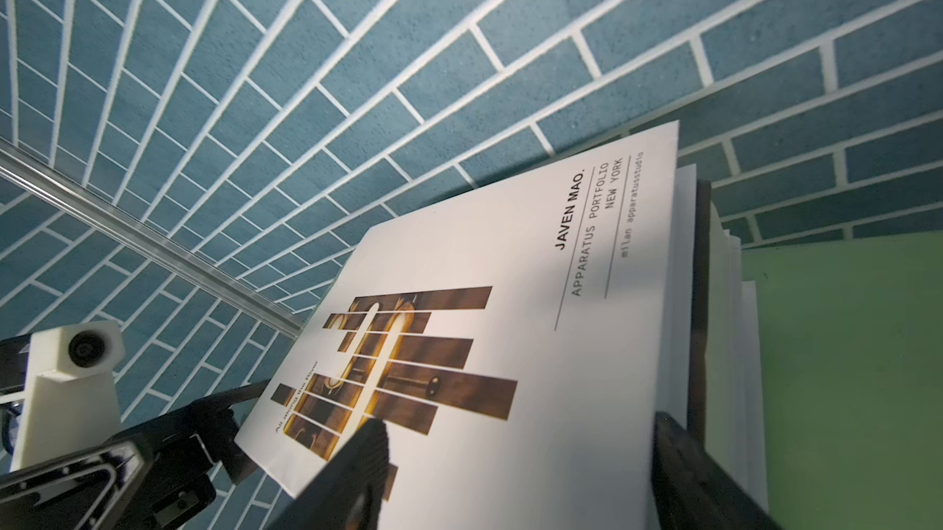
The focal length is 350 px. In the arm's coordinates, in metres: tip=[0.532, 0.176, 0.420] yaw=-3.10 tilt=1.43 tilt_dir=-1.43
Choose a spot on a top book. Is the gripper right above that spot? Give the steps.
Top book: pixel (480, 335)
Where the gripper would land: (540, 458)
Error right in the image ≈ -0.026 m
Error up in the image ≈ 0.052 m
Image right, in the arm's axes = (cos(yaw), sin(yaw)) = (cos(-3.10), sin(-3.10)) = (-0.999, -0.042)
Image up, in the arm's axes = (-sin(yaw), cos(yaw)) = (0.042, -0.999)
Move = error right · image right + error up · image up = -0.026 · (-0.999, -0.042) + 0.052 · (0.042, -0.999) = (0.028, -0.051) m
Goal = tip + move = (0.532, 0.176) + (0.028, -0.051) = (0.560, 0.125) m
Distance to move = √(0.028² + (-0.051)²) = 0.058 m
Lined up (within 0.02 m)? 0.058 ≥ 0.02, so no
